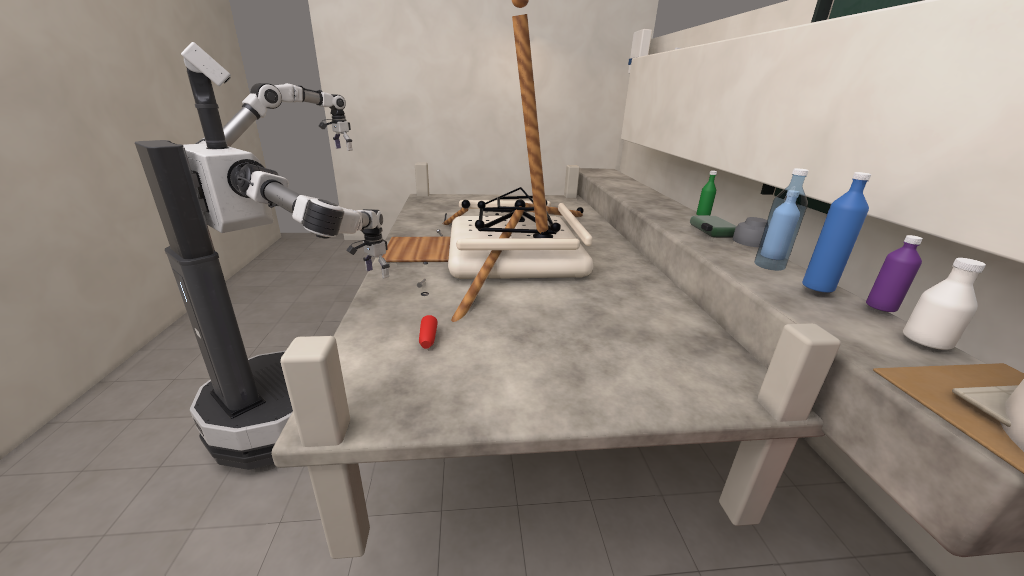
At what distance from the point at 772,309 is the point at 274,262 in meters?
3.923

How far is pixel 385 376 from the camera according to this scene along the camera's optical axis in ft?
3.779

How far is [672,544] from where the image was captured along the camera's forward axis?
1.506m

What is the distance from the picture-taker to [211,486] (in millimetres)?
1659

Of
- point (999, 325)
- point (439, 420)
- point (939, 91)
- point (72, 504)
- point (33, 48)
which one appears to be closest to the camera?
point (439, 420)

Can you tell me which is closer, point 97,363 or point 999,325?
point 999,325

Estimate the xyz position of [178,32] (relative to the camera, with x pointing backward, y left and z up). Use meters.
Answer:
(-2.862, 2.340, 1.793)

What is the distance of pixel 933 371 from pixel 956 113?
27.63 inches

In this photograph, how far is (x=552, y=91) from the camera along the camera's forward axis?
395.8 centimetres

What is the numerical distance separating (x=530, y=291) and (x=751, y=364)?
0.815m

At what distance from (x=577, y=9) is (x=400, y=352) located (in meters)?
3.762

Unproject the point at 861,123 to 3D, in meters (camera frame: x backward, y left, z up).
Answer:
(-1.341, -1.150, 0.541)

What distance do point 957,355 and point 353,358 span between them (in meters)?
1.601

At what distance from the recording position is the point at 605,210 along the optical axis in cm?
268.1

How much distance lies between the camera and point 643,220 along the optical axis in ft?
6.908

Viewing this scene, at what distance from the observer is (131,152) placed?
96.26 inches

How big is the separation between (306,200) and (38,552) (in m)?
1.585

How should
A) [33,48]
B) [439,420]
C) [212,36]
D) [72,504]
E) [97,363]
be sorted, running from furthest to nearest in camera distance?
[212,36]
[97,363]
[33,48]
[72,504]
[439,420]

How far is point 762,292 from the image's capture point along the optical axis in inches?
51.79

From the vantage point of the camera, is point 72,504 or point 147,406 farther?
point 147,406

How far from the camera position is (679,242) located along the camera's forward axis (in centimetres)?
176.4

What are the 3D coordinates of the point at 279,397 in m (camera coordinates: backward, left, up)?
(-1.776, 1.013, -0.477)

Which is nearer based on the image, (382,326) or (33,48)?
(382,326)
